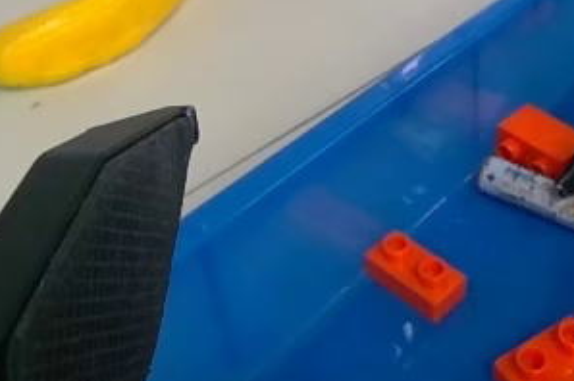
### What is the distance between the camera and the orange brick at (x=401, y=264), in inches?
9 inches

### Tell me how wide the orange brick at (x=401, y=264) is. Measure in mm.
16 millimetres

